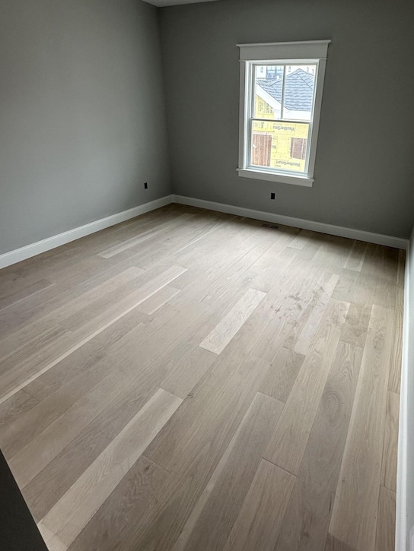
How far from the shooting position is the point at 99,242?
400 cm

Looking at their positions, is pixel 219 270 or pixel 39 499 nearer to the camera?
pixel 39 499

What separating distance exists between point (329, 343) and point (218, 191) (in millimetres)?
3139

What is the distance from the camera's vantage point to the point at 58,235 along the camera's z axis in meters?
3.88

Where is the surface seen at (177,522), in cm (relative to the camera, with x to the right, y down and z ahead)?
(-12, 98, 133)

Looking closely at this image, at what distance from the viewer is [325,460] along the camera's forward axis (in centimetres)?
156

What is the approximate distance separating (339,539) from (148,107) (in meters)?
4.83

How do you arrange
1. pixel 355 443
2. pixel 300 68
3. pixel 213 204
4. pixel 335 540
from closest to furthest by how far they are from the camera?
pixel 335 540 → pixel 355 443 → pixel 300 68 → pixel 213 204

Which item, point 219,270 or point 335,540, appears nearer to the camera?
point 335,540

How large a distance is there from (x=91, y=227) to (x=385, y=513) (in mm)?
3921

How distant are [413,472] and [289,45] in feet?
13.1

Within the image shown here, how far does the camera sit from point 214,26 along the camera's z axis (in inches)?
159

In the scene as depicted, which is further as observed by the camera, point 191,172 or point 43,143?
point 191,172

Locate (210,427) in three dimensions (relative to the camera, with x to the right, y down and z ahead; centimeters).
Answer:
(2, 78, 173)

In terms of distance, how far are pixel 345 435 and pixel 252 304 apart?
4.21 ft

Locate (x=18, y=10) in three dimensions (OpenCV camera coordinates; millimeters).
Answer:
(-1617, -2283, 3027)

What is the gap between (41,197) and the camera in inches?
143

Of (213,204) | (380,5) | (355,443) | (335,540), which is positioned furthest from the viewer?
(213,204)

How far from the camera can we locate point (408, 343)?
212 centimetres

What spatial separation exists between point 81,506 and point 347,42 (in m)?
4.27

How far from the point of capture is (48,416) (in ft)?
5.93

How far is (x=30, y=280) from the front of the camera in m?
3.20

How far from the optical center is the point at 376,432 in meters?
1.69
